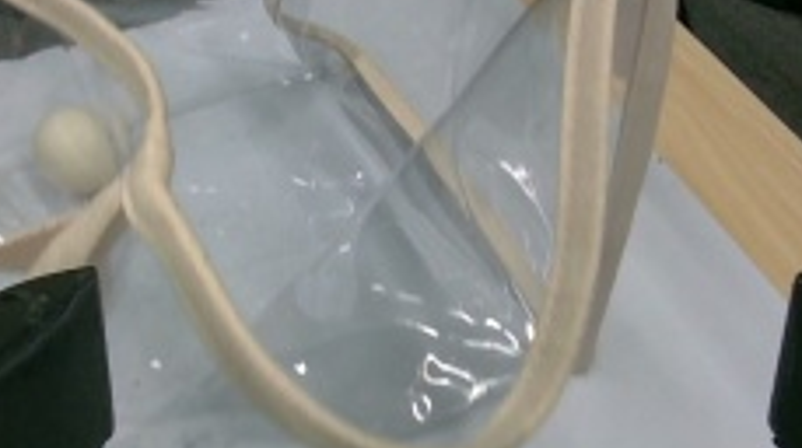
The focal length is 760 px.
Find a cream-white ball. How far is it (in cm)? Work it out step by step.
Position in the image: (75, 159)
Endpoints: (36, 152), (113, 152)
Size in the image = 113 − 36 = 77 px
Actual size ≈ 3.7 cm
Depth = focal length × actual size ÷ size in the image = 760 × 3.7 ÷ 77 = 36.5 cm
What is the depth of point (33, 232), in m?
0.174
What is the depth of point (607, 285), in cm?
27.1
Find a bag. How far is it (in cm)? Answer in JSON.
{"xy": [313, 124], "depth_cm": 38.6}
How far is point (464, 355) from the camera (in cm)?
32.0
